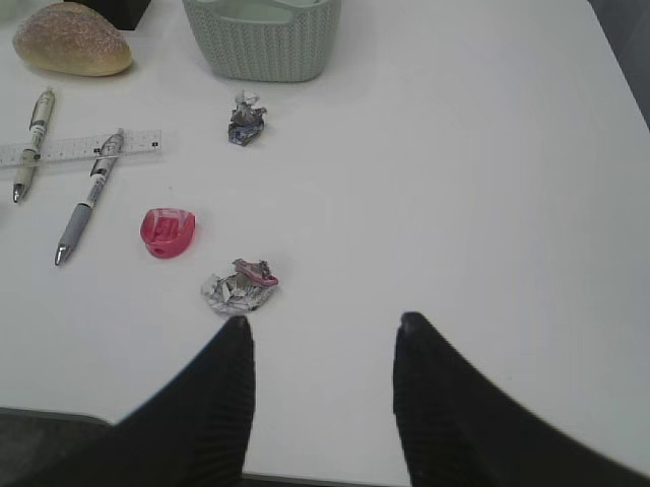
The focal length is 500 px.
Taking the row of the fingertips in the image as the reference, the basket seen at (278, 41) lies above it.
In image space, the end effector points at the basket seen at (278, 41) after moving up.
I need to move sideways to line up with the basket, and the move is 3 cm left.
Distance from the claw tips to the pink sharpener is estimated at 30 cm.
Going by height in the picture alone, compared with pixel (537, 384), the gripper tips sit higher.
